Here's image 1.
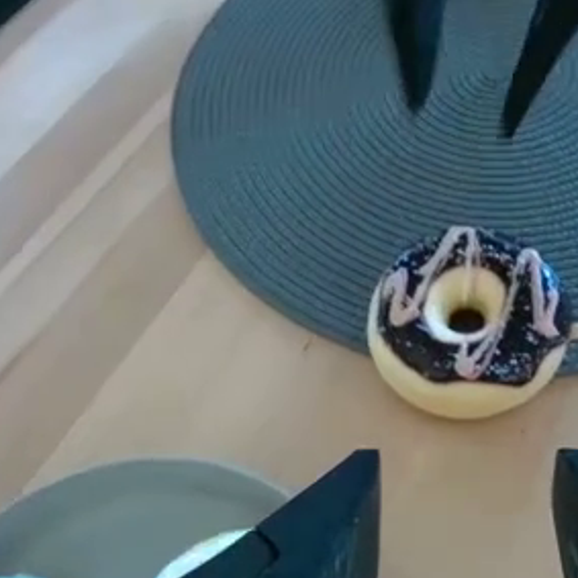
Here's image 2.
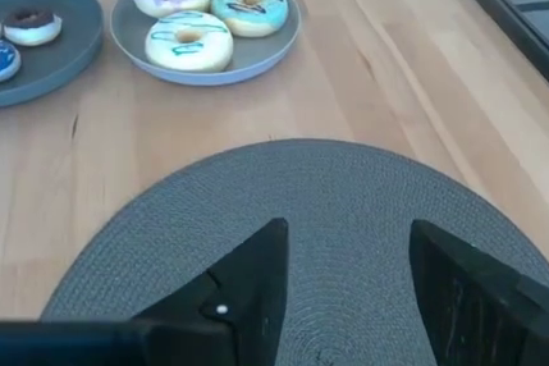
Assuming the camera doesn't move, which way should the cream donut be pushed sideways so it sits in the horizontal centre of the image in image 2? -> right
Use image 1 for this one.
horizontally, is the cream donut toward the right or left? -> right
